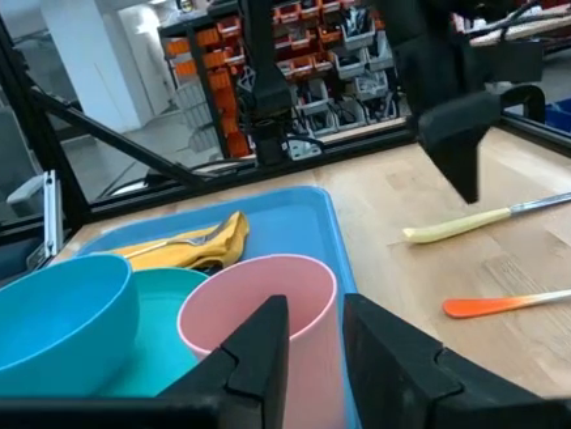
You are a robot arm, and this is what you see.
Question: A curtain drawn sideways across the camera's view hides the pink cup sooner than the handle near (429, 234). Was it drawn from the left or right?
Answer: left

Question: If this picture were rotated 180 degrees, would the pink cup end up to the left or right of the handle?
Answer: right

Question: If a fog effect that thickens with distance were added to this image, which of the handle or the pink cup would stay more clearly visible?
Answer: the pink cup

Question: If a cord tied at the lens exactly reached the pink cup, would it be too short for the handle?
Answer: yes

